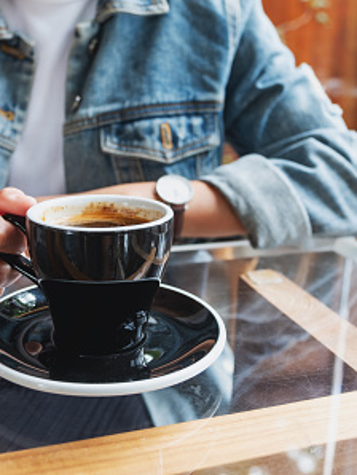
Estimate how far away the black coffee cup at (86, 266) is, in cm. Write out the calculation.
Edge pixels: (0, 253), (169, 253)
True size ≈ 11.8 cm
Apparent size = 169 - 0 = 169 px
Focal length ≈ 630 px
Depth = focal length * true size / apparent size = 630 * 11.8 / 169 = 44.0 cm
